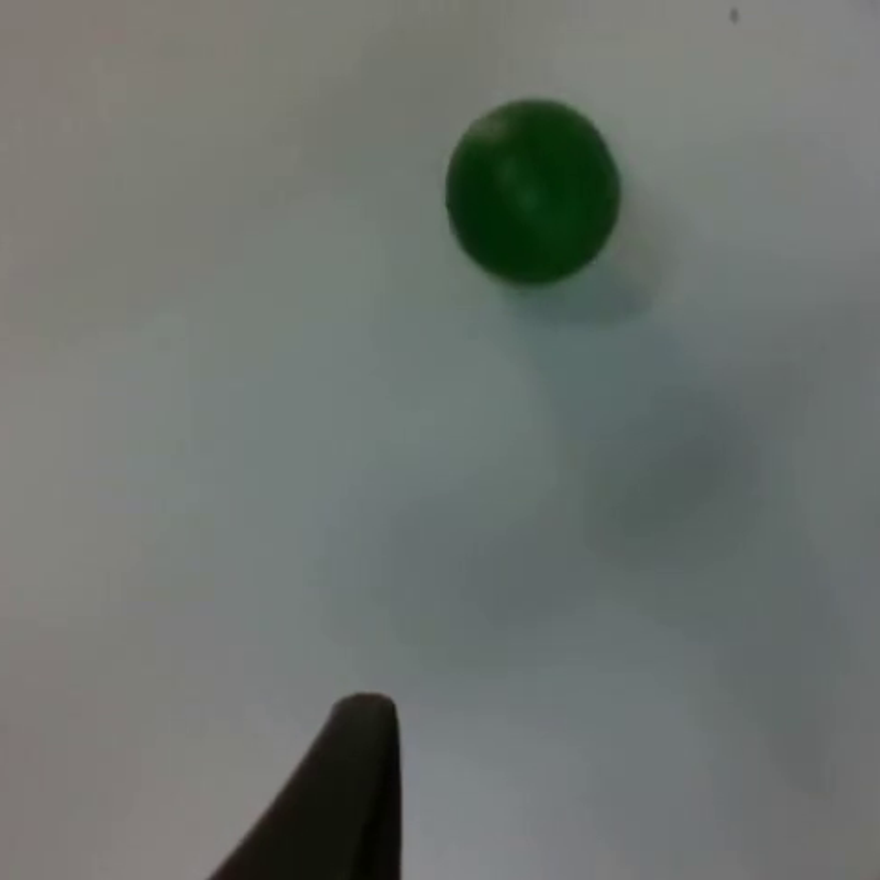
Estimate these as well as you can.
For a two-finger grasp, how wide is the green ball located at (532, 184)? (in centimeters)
Somewhere near 4.3 centimeters.

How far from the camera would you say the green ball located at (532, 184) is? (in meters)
Depth: 0.262 meters.

